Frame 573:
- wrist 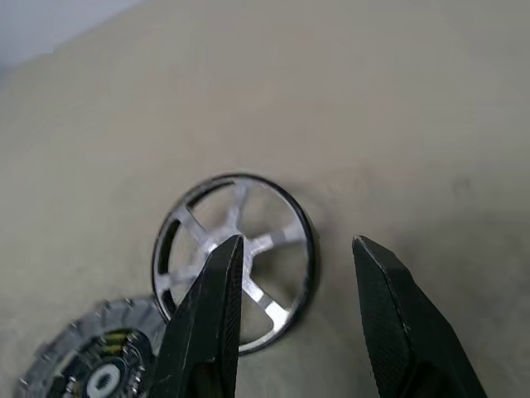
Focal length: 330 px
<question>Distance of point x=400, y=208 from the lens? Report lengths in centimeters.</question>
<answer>13.6 cm.</answer>
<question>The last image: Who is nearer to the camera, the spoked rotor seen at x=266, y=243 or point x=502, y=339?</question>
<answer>Point x=502, y=339.</answer>
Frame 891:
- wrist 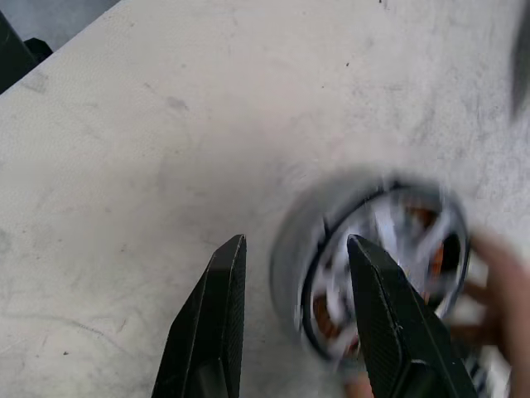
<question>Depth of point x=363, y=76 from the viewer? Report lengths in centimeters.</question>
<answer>15.4 cm.</answer>
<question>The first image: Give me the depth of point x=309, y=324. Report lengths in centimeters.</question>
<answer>12.0 cm.</answer>
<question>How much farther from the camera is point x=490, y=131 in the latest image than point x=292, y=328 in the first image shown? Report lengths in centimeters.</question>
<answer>7.9 cm.</answer>
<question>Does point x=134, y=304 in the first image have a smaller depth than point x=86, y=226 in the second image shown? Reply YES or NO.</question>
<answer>NO.</answer>
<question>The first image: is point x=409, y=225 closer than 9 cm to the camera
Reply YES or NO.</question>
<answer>NO.</answer>
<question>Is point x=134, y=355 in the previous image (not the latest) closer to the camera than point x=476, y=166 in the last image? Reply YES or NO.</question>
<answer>YES.</answer>
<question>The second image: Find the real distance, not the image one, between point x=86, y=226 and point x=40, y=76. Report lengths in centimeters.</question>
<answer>5.0 cm.</answer>
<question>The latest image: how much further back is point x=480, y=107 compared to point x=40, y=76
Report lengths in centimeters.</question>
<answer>9.3 cm.</answer>
